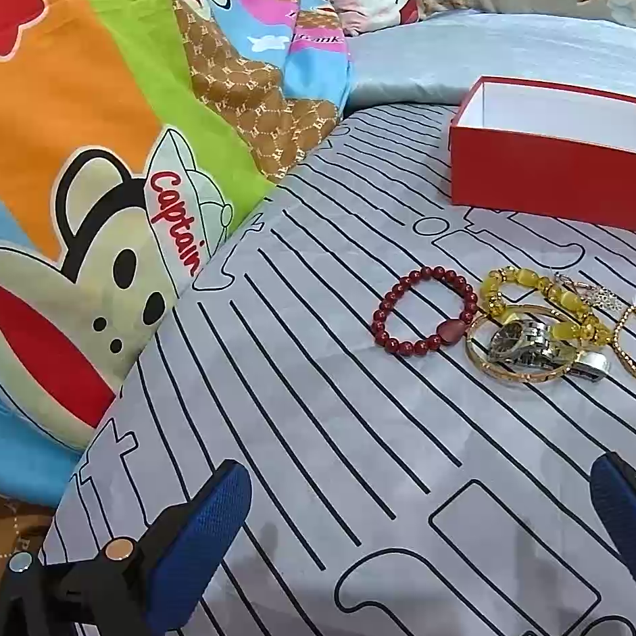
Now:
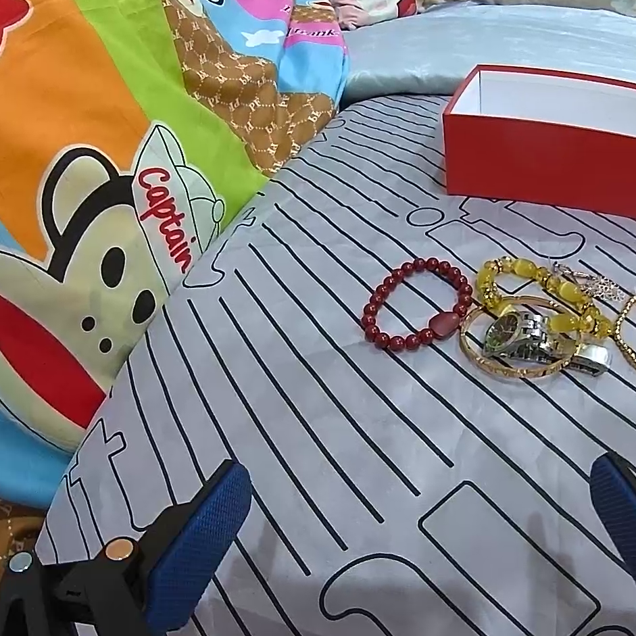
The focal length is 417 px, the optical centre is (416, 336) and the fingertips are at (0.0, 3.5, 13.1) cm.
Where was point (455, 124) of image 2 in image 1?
[460, 136]
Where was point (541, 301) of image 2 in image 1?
[543, 309]
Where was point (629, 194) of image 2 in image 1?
[627, 207]
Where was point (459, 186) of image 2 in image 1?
[464, 197]
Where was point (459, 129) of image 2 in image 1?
[464, 141]
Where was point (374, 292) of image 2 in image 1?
[383, 299]
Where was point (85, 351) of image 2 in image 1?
[96, 351]
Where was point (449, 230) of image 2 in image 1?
[455, 239]
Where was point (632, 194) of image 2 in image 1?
[630, 207]
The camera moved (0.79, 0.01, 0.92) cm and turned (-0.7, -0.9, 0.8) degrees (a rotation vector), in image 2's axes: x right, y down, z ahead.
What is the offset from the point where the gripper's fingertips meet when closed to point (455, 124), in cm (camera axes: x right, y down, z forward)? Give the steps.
Same point in image 1: (460, 136)
Lens distortion: too large to triangulate
Depth: about 25.5 cm
Right of the camera: about 2.6 cm
Down from the camera: about -14.4 cm
From the fingertips = (right, down, depth) - fingertips = (2.6, -14.4, 25.5) - (0.0, 3.5, 13.1) = (2.6, -17.9, 12.4) cm
Would closing now pinch that exact spot? no
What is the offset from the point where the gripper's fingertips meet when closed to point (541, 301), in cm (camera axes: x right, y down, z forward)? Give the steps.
Same point in image 1: (543, 309)
Lens distortion: small
Without the rotation = (543, 309) rotated by (0.7, 0.9, -0.8) degrees = (550, 302)
Disparity in x = 550 - 541 = 9 px, too small to triangulate
Depth: about 21.7 cm
Right of the camera: about 6.8 cm
Down from the camera: about -1.9 cm
From the fingertips = (right, down, depth) - fingertips = (6.8, -1.9, 21.7) - (0.0, 3.5, 13.1) = (6.8, -5.4, 8.6) cm
Would closing now pinch that exact spot? no
